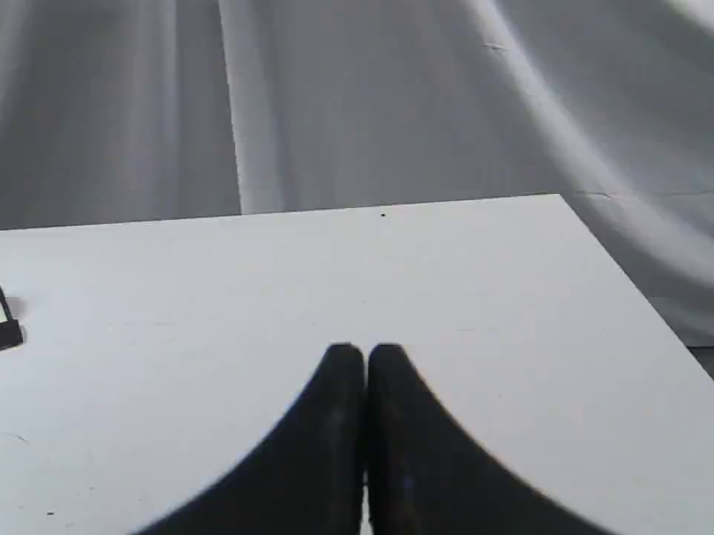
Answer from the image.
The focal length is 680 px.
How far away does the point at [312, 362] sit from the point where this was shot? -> 47.3 cm.
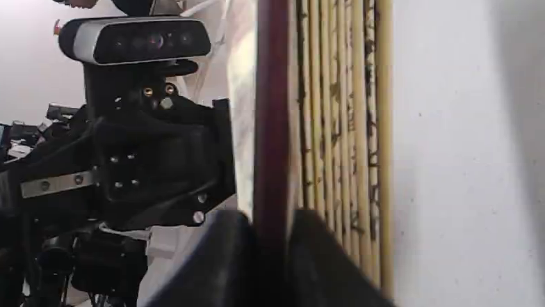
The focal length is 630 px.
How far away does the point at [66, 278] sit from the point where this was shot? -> 130.4 cm.
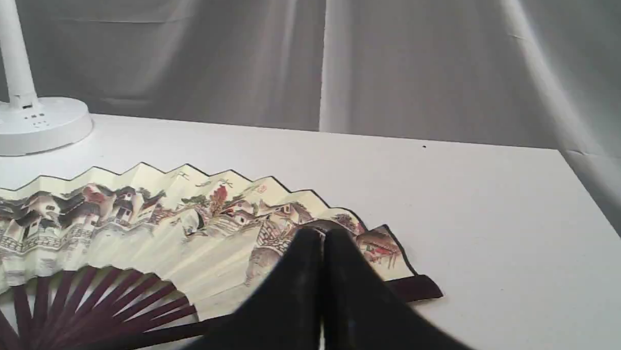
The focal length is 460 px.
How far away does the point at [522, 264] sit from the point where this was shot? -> 44.0 cm.
